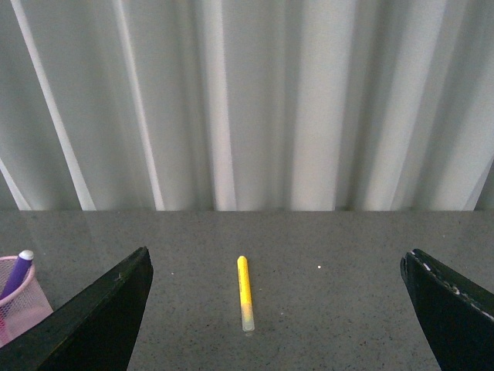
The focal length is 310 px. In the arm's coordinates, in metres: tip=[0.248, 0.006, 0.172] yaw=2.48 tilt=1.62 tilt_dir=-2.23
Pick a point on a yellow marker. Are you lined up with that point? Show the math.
Yellow marker: pixel (245, 292)
Where the gripper would land, going straight down: below the image
Offset right in the image ≈ -0.020 m
Offset up in the image ≈ 0.248 m
Image right, in the arm's axes = (cos(yaw), sin(yaw)) = (cos(2.48), sin(2.48)) = (-0.789, 0.614)
Image up, in the arm's axes = (-sin(yaw), cos(yaw)) = (-0.614, -0.789)
Move = offset right * image right + offset up * image up = -0.020 * (-0.789, 0.614) + 0.248 * (-0.614, -0.789) = (-0.136, -0.208) m
Goal = tip + move = (0.248, 0.006) + (-0.136, -0.208) = (0.112, -0.202) m
Length of the move = sqrt((-0.136)^2 + (-0.208)^2) = 0.249 m
Lined up (within 0.02 m)? 0.249 >= 0.02, so no
